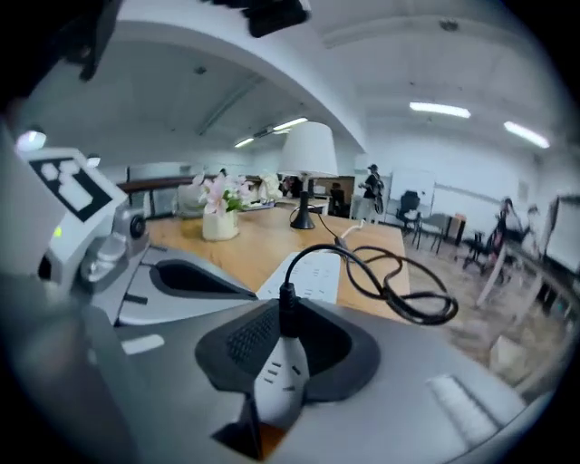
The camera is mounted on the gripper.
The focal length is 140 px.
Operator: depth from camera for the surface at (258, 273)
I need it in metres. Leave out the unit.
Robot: 0.236
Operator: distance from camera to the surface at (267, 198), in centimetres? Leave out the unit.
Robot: 119.7
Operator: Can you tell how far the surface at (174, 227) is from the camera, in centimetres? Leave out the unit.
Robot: 45.4
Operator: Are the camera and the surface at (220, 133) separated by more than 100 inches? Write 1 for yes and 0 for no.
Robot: 1
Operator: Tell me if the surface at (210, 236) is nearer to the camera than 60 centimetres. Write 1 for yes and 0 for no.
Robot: 1
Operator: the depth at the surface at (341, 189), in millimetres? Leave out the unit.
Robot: 3824
